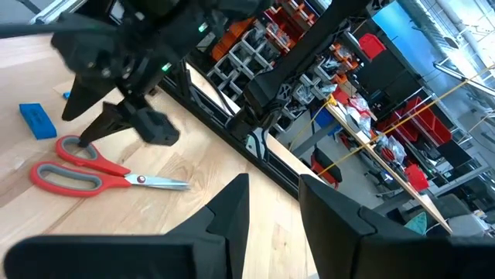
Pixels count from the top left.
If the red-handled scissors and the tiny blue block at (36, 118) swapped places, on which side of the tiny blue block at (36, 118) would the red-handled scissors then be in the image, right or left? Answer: Left.
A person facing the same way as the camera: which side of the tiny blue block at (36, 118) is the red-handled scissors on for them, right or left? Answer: Right.
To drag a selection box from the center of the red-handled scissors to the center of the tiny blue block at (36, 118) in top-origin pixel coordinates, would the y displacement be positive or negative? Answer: Negative.
